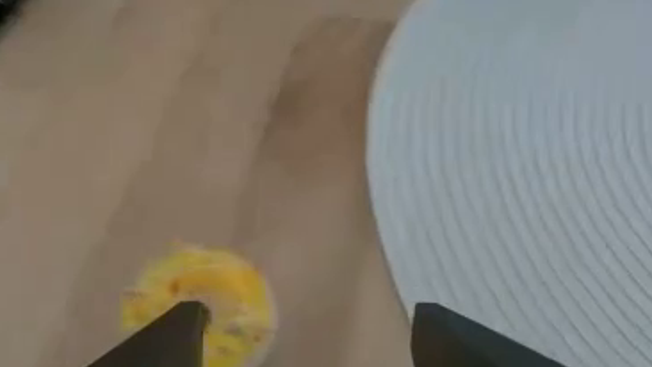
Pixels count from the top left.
Input: Quick one: depth of the spot at (287,122)?
Output: 9.2in, roughly.
Input: Give me the range from the camera to the spot at (483,81).
Output: Roughly 9.4in from the viewpoint.
Input: Work out how far the spot at (91,11) is from the camera's viewpoint.
Output: The camera is 10.9in from the spot at (91,11).
